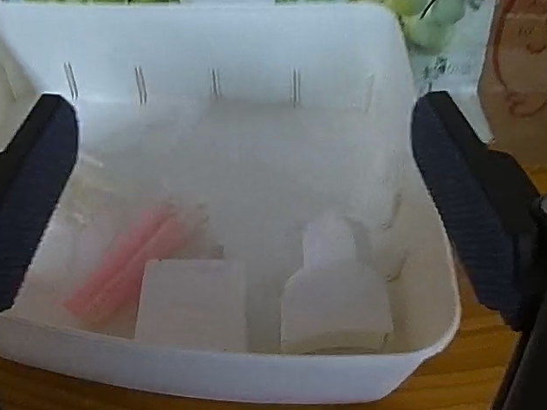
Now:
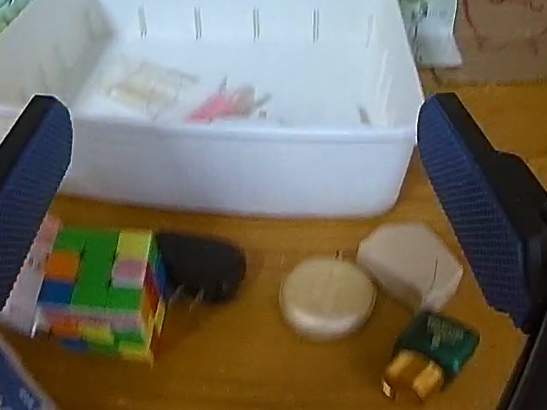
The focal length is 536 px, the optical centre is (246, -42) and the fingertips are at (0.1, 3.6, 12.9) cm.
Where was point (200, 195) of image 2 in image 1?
[134, 363]
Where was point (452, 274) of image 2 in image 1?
out of view
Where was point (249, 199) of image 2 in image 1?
[200, 374]
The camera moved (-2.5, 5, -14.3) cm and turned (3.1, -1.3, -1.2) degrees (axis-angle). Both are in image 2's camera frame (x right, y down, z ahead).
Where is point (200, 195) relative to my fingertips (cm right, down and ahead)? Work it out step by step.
In image 1: (134, 363)
Lens distortion: too large to triangulate
Depth by eye ≈ 31.8 cm
Right of the camera ≈ -3.0 cm
Down from the camera ≈ 15.2 cm
From the fingertips = (right, down, depth) - fingertips = (-3.0, 15.2, 31.8) - (0.1, 3.6, 12.9) = (-3.1, 11.6, 18.9) cm
Would closing now pinch that exact spot? no
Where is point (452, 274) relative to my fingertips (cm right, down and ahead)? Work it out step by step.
In image 1: out of view, so can't triangulate
Depth by eye ≈ 23.9 cm
Right of the camera ≈ 11.2 cm
Down from the camera ≈ 17.2 cm
From the fingertips = (right, down, depth) - fingertips = (11.2, 17.2, 23.9) - (0.1, 3.6, 12.9) = (11.1, 13.6, 11.0) cm
Would closing now pinch that exact spot? no
